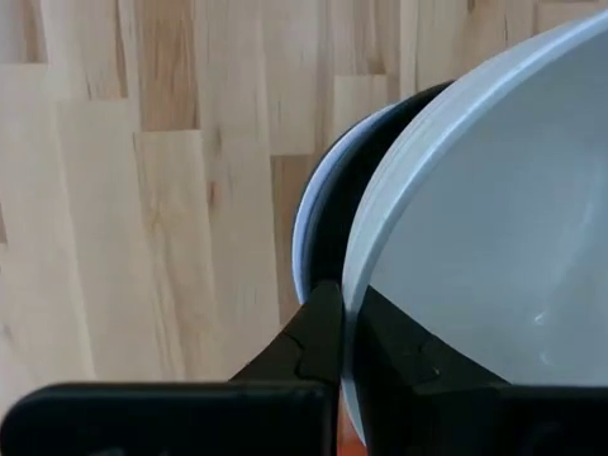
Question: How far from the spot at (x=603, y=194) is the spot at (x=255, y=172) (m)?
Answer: 0.200

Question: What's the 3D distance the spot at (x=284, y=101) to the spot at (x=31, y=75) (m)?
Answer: 0.161

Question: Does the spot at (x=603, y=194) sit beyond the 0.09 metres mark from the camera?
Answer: Yes.

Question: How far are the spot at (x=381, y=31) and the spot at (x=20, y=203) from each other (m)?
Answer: 0.264

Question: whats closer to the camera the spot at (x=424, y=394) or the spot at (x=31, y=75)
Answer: spot at (x=424, y=394)

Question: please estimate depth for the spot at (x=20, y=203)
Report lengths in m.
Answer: 0.275

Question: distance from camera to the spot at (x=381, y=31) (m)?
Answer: 0.266

